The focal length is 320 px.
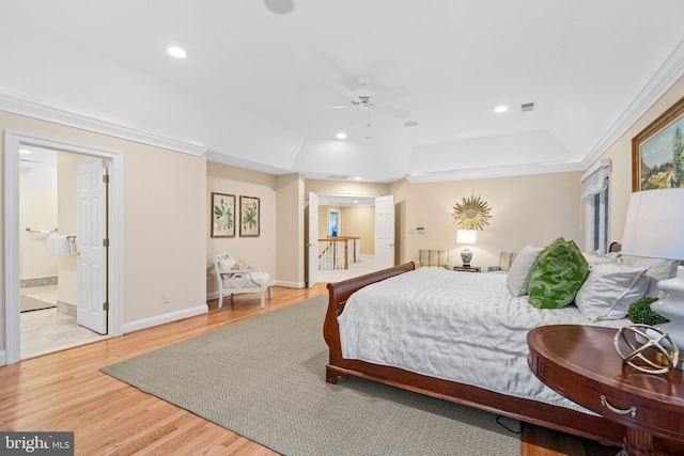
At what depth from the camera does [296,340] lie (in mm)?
3588

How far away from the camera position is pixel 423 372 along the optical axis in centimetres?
222

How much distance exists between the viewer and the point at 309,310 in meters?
4.87

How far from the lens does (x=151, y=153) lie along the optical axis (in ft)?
13.0

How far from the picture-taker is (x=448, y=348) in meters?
2.14

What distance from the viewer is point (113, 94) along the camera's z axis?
3289 millimetres

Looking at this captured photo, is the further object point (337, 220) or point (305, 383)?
point (337, 220)

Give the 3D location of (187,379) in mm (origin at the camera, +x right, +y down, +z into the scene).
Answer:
(-1293, 1271, 2648)

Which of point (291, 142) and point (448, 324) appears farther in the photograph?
point (291, 142)

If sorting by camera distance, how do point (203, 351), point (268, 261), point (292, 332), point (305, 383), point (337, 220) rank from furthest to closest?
1. point (337, 220)
2. point (268, 261)
3. point (292, 332)
4. point (203, 351)
5. point (305, 383)

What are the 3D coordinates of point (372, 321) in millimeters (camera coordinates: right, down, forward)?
(235, 726, 2443)

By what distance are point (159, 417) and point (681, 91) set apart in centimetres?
425

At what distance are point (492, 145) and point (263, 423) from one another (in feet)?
17.9

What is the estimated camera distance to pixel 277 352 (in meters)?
3.22

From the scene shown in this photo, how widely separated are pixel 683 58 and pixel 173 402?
429cm

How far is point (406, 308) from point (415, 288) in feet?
1.08

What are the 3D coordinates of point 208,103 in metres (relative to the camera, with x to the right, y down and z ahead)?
(-1.70, -1.59, 4.03)

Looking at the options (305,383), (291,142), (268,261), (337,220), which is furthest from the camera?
(337,220)

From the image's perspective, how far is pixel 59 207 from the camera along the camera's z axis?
4.54 m

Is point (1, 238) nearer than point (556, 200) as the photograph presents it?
Yes

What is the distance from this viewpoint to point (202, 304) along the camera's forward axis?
15.3 feet

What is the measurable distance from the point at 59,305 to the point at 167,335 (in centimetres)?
230

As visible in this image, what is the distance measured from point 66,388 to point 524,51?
4.76 meters
